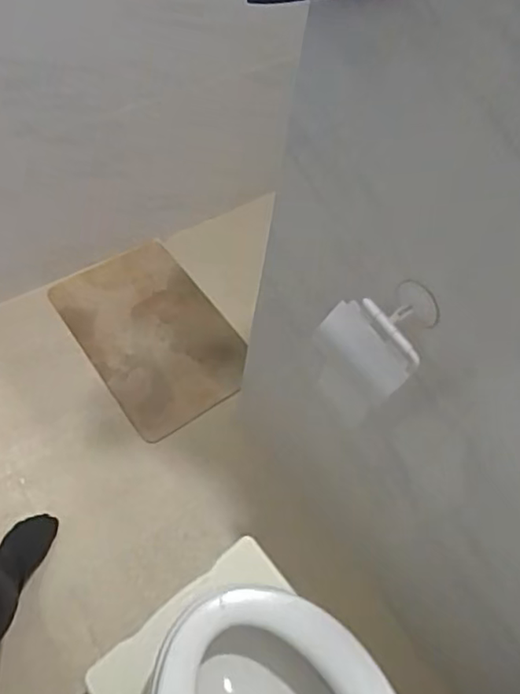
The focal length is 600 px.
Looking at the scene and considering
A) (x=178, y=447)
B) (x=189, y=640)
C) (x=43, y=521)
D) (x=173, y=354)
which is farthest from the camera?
(x=173, y=354)

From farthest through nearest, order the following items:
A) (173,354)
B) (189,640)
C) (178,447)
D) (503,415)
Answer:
(173,354)
(178,447)
(503,415)
(189,640)

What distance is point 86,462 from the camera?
149.4cm

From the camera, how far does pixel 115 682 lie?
1153mm

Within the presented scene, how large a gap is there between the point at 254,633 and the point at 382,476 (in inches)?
17.84

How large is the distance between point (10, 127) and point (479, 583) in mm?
1493

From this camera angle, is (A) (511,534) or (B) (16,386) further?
(B) (16,386)

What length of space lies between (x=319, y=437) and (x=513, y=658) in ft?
1.768

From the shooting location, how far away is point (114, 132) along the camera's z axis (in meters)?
1.604

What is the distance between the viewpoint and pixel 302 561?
144.2 cm

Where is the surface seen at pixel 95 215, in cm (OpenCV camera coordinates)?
(-51.5, -41.2, 181.9)

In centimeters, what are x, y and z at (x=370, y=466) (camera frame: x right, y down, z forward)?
(24.3, 25.6, 138.9)

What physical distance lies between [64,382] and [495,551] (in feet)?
3.482

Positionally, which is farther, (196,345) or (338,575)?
(196,345)

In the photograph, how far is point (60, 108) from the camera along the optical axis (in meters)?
1.425

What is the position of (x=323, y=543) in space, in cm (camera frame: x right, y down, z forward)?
(14.1, 43.4, 143.3)

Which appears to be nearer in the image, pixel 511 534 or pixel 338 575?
pixel 511 534

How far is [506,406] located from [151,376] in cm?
89.0

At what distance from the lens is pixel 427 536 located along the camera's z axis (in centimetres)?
131.5

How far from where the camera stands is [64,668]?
125.4 cm

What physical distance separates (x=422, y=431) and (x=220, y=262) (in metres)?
0.943

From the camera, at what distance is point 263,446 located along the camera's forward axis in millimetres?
1513

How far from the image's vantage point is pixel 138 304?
1.766 m
